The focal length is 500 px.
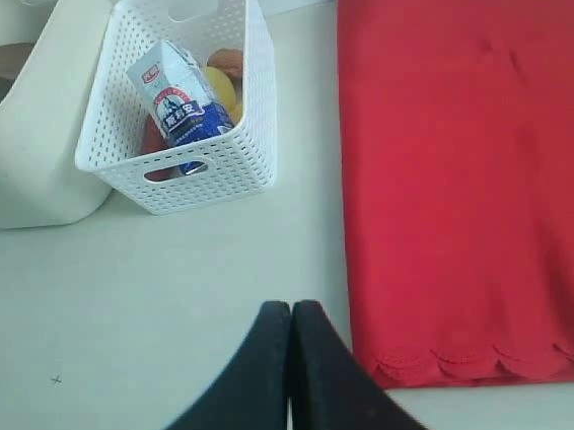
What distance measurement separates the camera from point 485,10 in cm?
41.7

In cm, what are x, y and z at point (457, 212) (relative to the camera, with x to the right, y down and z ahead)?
(11.7, -0.2, 34.3)

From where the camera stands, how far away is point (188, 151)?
0.369m

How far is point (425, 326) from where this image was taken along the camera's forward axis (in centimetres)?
30.8

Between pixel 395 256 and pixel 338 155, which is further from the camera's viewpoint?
pixel 338 155

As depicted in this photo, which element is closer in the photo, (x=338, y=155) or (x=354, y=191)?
(x=354, y=191)

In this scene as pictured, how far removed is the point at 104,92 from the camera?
17.34 inches

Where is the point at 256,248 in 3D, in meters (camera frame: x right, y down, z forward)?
(-0.025, 0.027, 0.402)

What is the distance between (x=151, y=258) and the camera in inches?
17.04

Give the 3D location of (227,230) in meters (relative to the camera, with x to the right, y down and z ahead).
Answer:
(-0.050, 0.013, 0.421)

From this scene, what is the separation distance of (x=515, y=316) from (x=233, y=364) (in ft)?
0.841

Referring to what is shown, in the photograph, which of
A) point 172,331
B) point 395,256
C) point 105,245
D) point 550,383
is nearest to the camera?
point 550,383

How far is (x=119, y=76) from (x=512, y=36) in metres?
0.345

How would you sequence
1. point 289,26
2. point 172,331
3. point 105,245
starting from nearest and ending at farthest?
point 172,331 < point 105,245 < point 289,26

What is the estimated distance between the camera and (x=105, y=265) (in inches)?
17.57

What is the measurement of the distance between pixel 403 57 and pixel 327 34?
10.8cm

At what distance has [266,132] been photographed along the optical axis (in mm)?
420

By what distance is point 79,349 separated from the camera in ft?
1.345

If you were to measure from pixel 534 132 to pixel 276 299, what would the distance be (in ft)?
0.727

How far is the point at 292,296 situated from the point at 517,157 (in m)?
0.188

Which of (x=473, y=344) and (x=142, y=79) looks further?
(x=142, y=79)

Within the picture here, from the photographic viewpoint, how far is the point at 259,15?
18.57 inches

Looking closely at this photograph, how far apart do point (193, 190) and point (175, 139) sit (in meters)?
0.049
